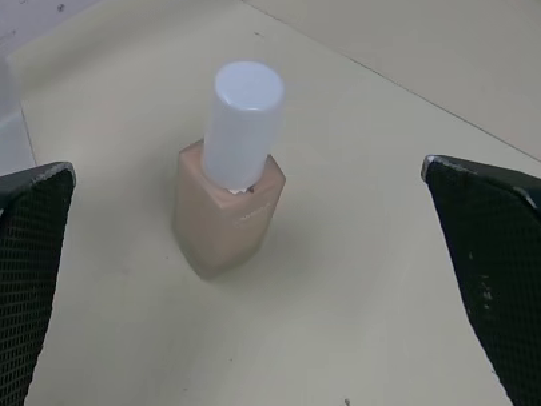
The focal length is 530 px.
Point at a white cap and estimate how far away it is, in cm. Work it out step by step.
Location: (249, 88)
Opposite edges: (210, 120), (276, 132)
Size in the image = sqrt((276 - 210)^2 + (132 - 120)^2) = 67 px
Physical size: about 2.2 cm
Distance from the camera = focal length * physical size / size in the image = 530 * 2.2 / 67 = 17.4 cm
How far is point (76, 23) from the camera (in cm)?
34.1
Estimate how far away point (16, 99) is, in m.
0.206
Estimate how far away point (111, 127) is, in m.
0.288
